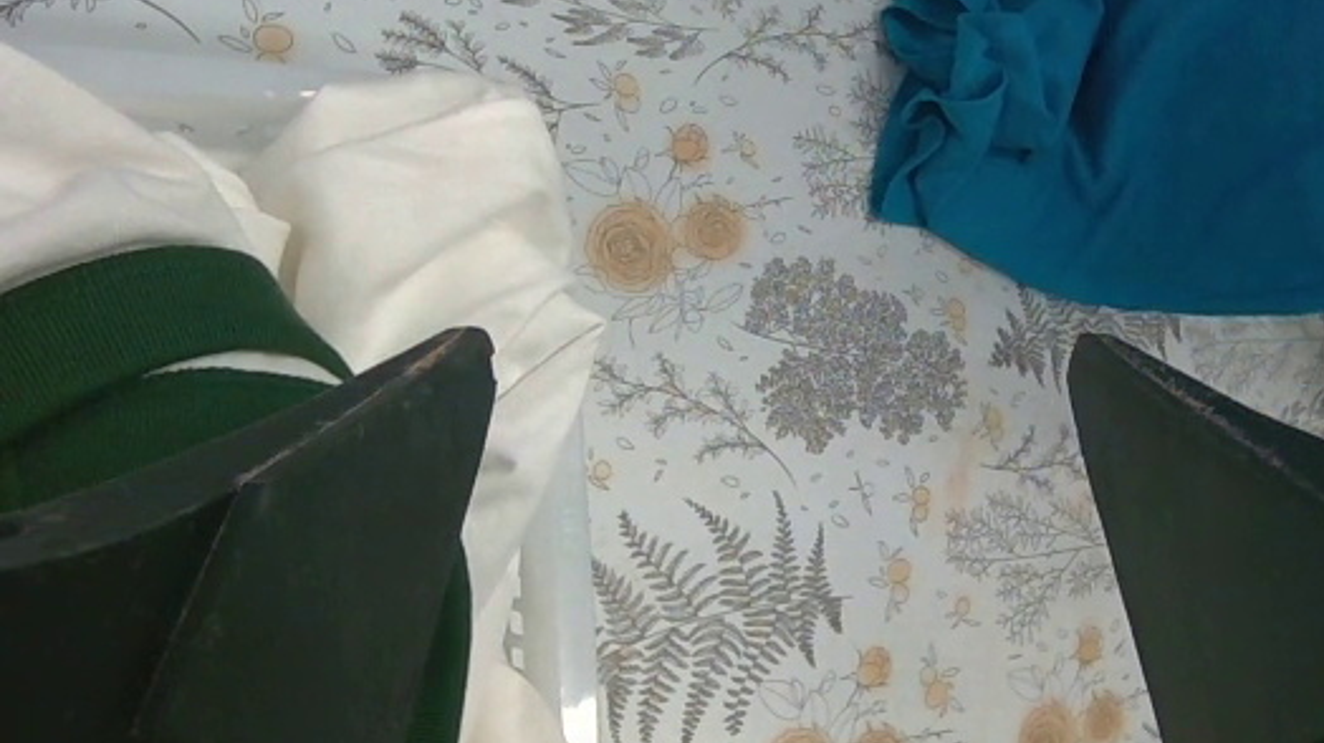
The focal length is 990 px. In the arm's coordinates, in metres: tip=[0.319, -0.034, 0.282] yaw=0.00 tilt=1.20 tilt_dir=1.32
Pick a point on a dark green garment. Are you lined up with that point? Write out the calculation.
Dark green garment: at (87, 413)
Where the gripper would land, going straight down: (525, 404)
Offset right in the image ≈ -0.090 m
Offset up in the image ≈ -0.009 m
Image right, in the arm's axes = (cos(yaw), sin(yaw)) = (cos(0.00), sin(0.00)) = (1.000, 0.000)
Image up, in the arm's axes = (-sin(yaw), cos(yaw)) = (0.000, 1.000)
Move = offset right * image right + offset up * image up = -0.090 * (1.000, 0.000) + (-0.009) * (0.000, 1.000) = (-0.090, -0.009) m
New position = tip + move = (0.319, -0.034) + (-0.090, -0.009) = (0.229, -0.043) m
Distance to move = sqrt((-0.090)^2 + (-0.009)^2) = 0.090 m
Lined up (within 0.02 m)? 0.090 >= 0.02, so no
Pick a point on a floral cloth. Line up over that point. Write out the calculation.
Floral cloth: at (862, 612)
Where the gripper would land, going straight down: (525, 404)
Offset right in the image ≈ 0.206 m
Offset up in the image ≈ -0.075 m
Image right, in the arm's axes = (cos(yaw), sin(yaw)) = (cos(0.00), sin(0.00)) = (1.000, 0.000)
Image up, in the arm's axes = (-sin(yaw), cos(yaw)) = (0.000, 1.000)
Move = offset right * image right + offset up * image up = 0.206 * (1.000, 0.000) + (-0.075) * (0.000, 1.000) = (0.206, -0.075) m
New position = tip + move = (0.319, -0.034) + (0.206, -0.075) = (0.525, -0.109) m
Distance to move = sqrt(0.206^2 + (-0.075)^2) = 0.219 m
Lined up before moving (within 0.02 m)? 0.219 >= 0.02, so no
